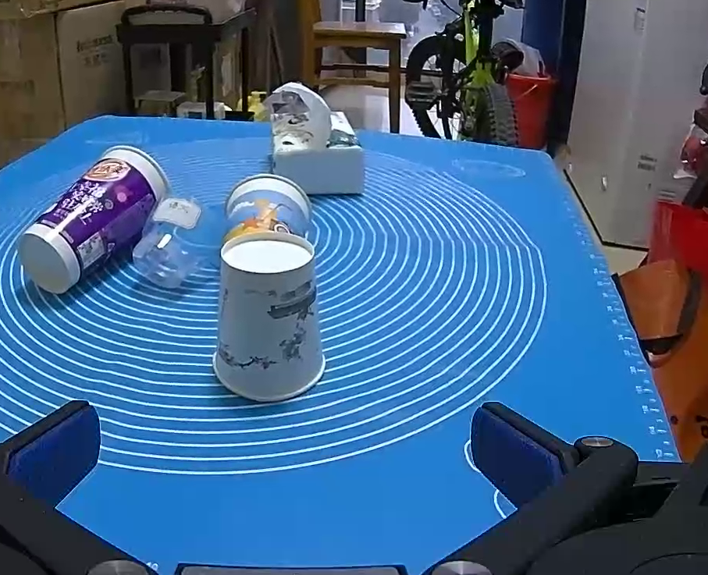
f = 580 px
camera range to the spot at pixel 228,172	61.0 centimeters
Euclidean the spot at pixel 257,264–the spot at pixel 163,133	51.7 centimeters
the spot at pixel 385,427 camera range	30.8 centimeters
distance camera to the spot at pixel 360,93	267.7 centimeters
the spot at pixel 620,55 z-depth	138.5 centimeters
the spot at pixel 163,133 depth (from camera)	73.0 centimeters
